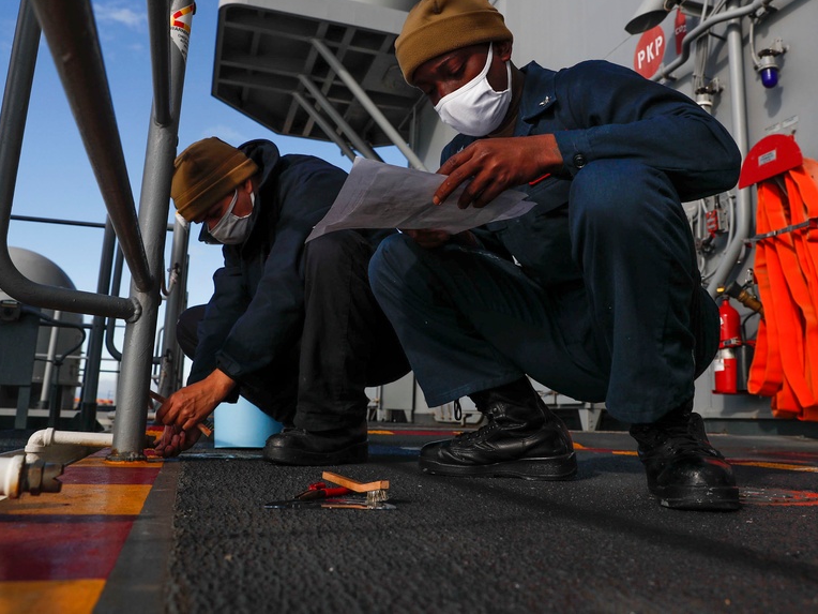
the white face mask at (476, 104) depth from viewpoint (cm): 181.7
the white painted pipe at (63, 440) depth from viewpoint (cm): 174.6
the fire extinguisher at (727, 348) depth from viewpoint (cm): 358.3
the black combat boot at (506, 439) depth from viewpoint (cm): 178.9
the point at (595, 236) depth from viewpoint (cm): 153.2
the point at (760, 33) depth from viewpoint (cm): 378.7
